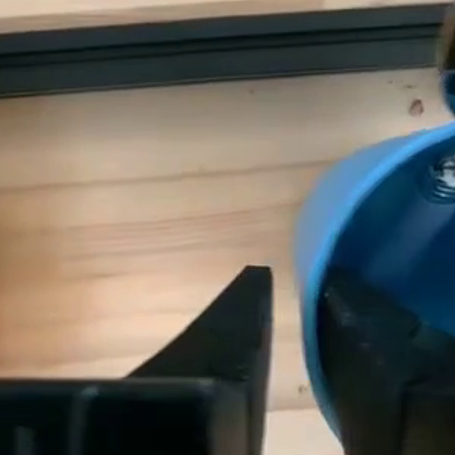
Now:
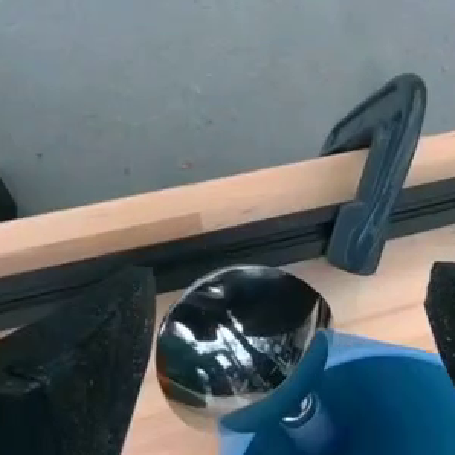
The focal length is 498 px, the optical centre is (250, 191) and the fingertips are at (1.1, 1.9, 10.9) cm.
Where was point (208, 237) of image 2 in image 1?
[331, 19]
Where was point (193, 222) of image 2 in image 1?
[314, 3]
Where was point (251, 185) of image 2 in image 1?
out of view
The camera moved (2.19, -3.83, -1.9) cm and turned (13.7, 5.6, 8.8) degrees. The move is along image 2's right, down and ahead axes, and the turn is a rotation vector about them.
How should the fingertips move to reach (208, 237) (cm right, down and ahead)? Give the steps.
Match in image 1: (331, 19)
Lens distortion: small
With the camera's turn undone = (331, 19) rotated by (-13.7, -5.6, -8.8) degrees = (262, 139)
Shift in y = 139 - 237 = -98 px
Pixels from centre = 139 - 191 = -52 px
Depth = (focal length * move down - pixels from centre * move ahead) / shift = (498 * (-3.83) - (-52) * (-1.9)) / (-98) = (-1907.34 - 98.8) / (-98) = -2006.14 / (-98) = 20.5 cm
Right of the camera = (x - centre x) * depth / focal length = (208 - 250) * 20.5 / 498 = -1.7 cm
Down from the camera = (y - centre y) * depth / focal length = (237 - 191) * 20.5 / 498 = 1.9 cm
From the fingertips = (right, down, depth) - fingertips = (-1.7, 1.9, 20.5) - (1.1, 1.9, 10.9) = (-2.8, 0.0, 9.6) cm
If I closed now, would that point be between the fingertips? no
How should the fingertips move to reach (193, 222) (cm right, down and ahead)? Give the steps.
Match in image 1: (314, 3)
Lens distortion: small
With the camera's turn undone = (314, 3) rotated by (-13.7, -5.6, -8.8) degrees = (244, 127)
Shift in y = 127 - 222 = -95 px
Pixels from centre = 127 - 191 = -64 px
Depth = (focal length * move down - pixels from centre * move ahead) / shift = (498 * (-3.83) - (-64) * (-1.9)) / (-95) = (-1907.34 - 121.6) / (-95) = -2028.94 / (-95) = 21.4 cm
Right of the camera = (x - centre x) * depth / focal length = (193 - 250) * 21.4 / 498 = -2.4 cm
Down from the camera = (y - centre y) * depth / focal length = (222 - 191) * 21.4 / 498 = 1.3 cm
From the fingertips = (right, down, depth) - fingertips = (-2.4, 1.3, 21.4) - (1.1, 1.9, 10.9) = (-3.5, -0.6, 10.5) cm
If I closed now, would that point be between the fingertips? no
